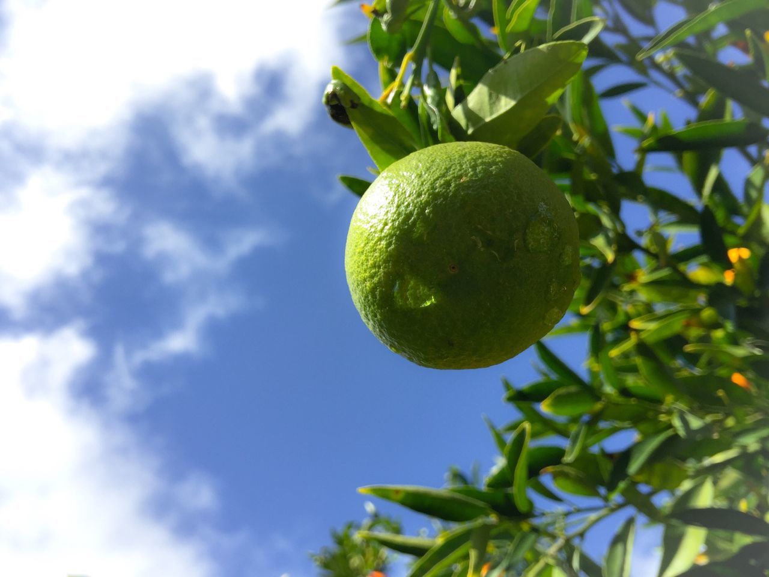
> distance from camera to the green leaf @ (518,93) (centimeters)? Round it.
28
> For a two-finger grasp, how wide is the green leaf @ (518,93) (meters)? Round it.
0.03
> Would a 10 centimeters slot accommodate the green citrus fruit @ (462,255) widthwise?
Yes
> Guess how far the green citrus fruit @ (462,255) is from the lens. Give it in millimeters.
254
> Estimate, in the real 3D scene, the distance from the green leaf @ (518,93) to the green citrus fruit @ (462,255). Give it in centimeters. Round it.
6
